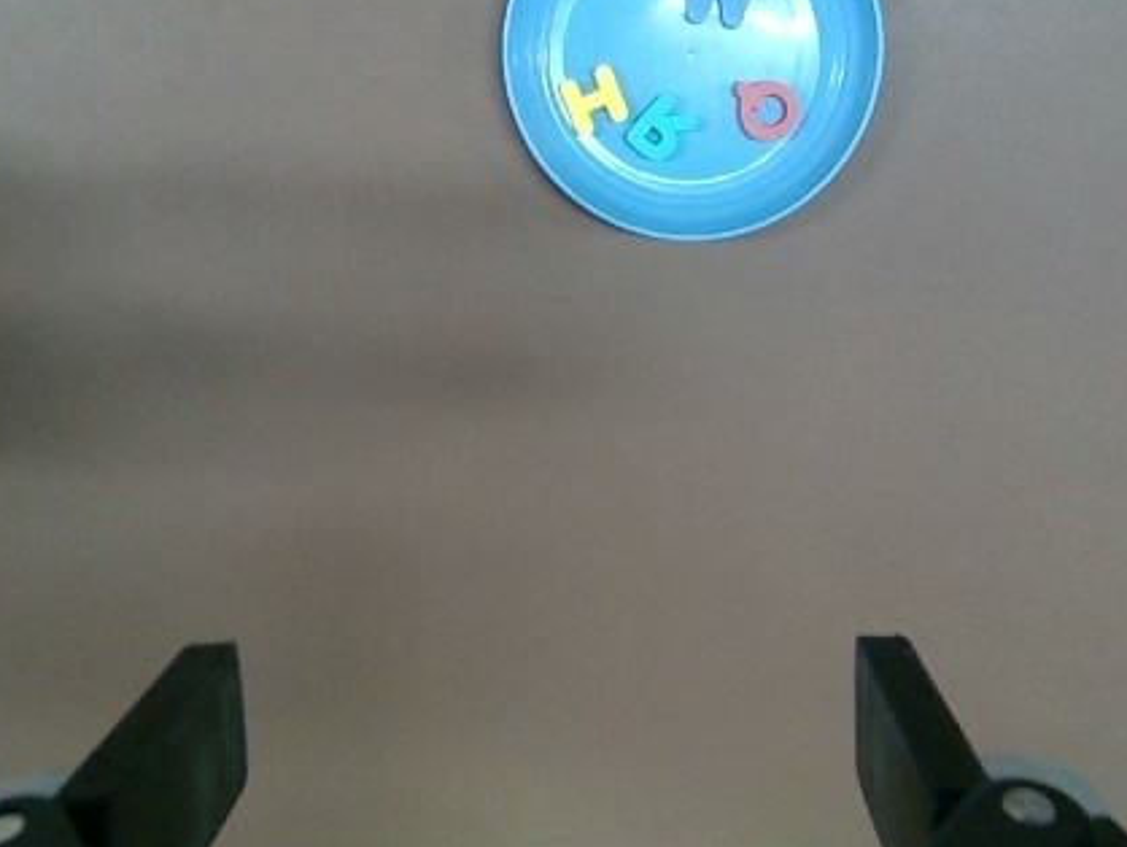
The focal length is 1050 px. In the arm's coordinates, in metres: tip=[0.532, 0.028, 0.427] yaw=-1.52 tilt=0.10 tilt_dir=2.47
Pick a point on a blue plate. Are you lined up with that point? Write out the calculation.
Blue plate: at (696, 25)
Spot straight below the gripper: (642, 236)
Error right in the picture ≈ 0.031 m
Error up in the picture ≈ 0.116 m
Picture right, in the arm's axes = (cos(yaw), sin(yaw)) = (cos(-1.52), sin(-1.52)) = (0.051, -0.999)
Picture up, in the arm's axes = (-sin(yaw), cos(yaw)) = (0.999, 0.051)
Move = error right * picture right + error up * picture up = 0.031 * (0.051, -0.999) + 0.116 * (0.999, 0.051) = (0.117, -0.025) m
Target = tip + move = (0.532, 0.028) + (0.117, -0.025) = (0.649, 0.003) m
Length of the move = sqrt(0.117^2 + (-0.025)^2) = 0.120 m
Lined up (within 0.02 m)? 0.120 >= 0.02, so no
